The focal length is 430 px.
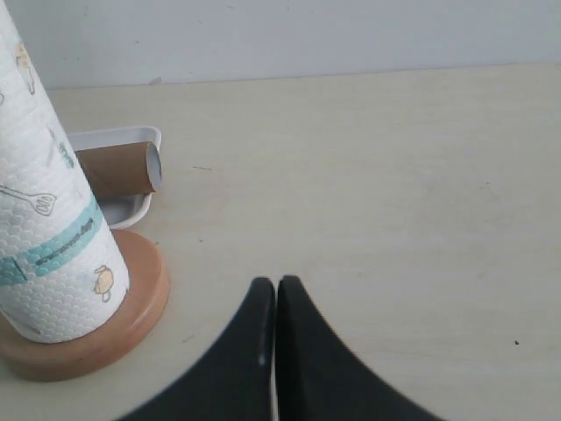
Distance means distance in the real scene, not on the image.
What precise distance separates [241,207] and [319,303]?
0.135 m

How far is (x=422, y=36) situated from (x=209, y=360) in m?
0.625

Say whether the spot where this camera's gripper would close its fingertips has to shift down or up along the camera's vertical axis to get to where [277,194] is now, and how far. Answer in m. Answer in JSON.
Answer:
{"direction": "up", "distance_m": 0.029}

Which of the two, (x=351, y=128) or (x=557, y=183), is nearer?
(x=557, y=183)

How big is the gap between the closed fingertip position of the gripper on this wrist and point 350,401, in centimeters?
5.8

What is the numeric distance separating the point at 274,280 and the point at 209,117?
30.0 cm

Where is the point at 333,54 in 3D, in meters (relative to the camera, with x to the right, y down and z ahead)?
(0.079, -0.199, 0.632)

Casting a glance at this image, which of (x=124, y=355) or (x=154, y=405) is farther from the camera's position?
(x=124, y=355)

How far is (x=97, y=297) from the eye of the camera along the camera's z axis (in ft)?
0.907

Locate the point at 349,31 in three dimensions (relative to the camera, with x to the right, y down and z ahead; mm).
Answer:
(98, -225, 609)

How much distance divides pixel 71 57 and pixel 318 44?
369 mm

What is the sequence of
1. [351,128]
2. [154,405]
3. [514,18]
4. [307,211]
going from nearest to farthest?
[154,405] → [307,211] → [351,128] → [514,18]

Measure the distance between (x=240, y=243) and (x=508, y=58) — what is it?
0.497 m

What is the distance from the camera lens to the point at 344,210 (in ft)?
1.309

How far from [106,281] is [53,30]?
502mm

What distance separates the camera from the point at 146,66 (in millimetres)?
656

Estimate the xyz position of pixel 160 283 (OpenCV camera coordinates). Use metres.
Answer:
(-0.088, 0.068, 0.320)

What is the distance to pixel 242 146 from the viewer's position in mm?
504

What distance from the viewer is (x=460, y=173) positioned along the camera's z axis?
0.431m

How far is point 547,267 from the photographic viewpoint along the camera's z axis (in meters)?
0.328

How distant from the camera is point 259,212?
406 mm

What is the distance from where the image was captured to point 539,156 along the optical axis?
442mm

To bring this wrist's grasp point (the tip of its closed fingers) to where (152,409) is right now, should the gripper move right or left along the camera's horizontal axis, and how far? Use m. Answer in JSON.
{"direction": "left", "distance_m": 0.017}

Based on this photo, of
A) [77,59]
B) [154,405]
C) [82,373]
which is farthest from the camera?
[77,59]

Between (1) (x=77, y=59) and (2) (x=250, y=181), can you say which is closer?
(2) (x=250, y=181)

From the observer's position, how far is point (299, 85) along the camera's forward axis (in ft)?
2.069

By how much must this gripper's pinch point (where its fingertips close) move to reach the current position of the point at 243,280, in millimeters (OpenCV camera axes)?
(-28, 38, 221)
